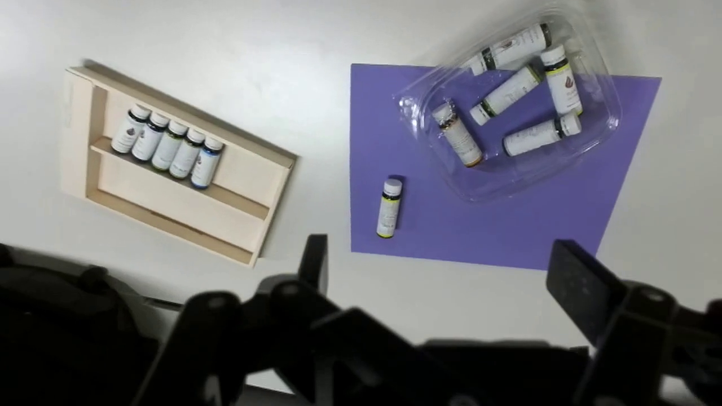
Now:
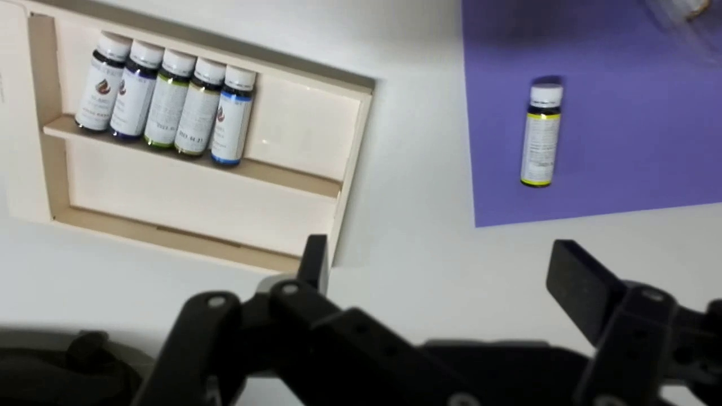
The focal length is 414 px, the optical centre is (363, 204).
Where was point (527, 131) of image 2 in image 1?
[380, 205]
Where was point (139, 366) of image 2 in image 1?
[124, 294]
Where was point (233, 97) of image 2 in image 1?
[208, 152]
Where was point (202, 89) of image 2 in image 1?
[190, 144]
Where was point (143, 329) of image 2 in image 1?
[130, 270]
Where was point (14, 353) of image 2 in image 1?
[44, 271]
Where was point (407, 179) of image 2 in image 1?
[311, 215]
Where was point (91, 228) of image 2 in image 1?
[109, 207]
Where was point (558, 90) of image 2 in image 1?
[398, 187]
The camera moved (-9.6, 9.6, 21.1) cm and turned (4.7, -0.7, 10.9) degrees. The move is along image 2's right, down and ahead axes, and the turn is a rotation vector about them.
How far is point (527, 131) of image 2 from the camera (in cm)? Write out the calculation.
Match in image 1: (380, 205)
Lens distortion: small
Corrected for the turn = (380, 205) rotated by (-4.7, 0.7, -10.9) degrees = (388, 235)
Shift in x = 388 − 527 = -139 px
Pixels from centre = 388 − 363 = 25 px
Depth = (focal length × move right − pixels from centre × move ahead) ÷ shift = (414 × (-9.6) − 25 × 21.1) ÷ (-139) = (-3974.4 − 527.5) ÷ (-139) = -4501.9 ÷ (-139) = 32.4 cm
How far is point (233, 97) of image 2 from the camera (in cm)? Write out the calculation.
Match in image 1: (208, 152)
Lens distortion: small
Corrected for the turn = (208, 152) rotated by (-4.7, 0.7, -10.9) degrees = (211, 216)
Shift in y = 216 − 97 = 119 px
Pixels from centre = 216 − 204 = 12 px
Depth = (focal length × move down − pixels from centre × move ahead) ÷ shift = (414 × 9.6 − 12 × 21.1) ÷ 119 = (3974.4 − 253.2) ÷ 119 = 3721.2 ÷ 119 = 31.3 cm
